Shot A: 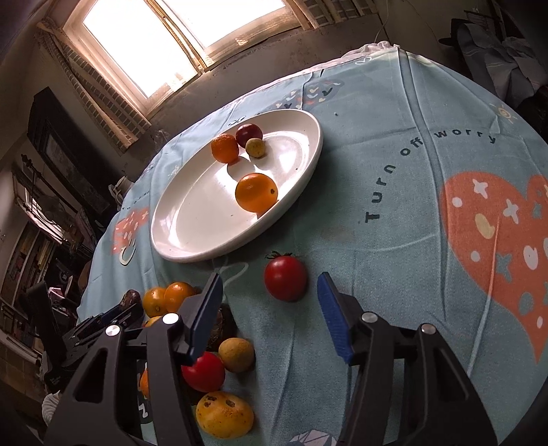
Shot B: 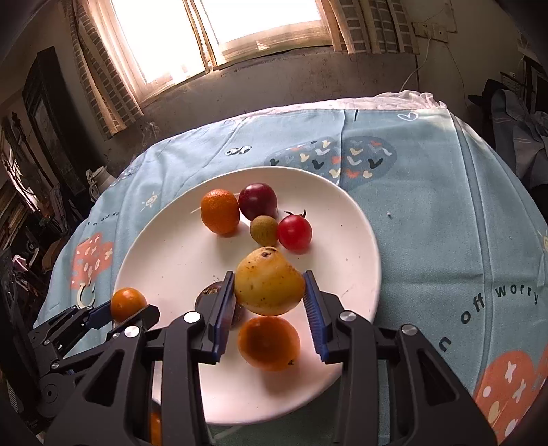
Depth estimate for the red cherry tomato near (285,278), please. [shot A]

133 mm.

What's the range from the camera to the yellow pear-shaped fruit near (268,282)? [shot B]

99 mm, roughly.

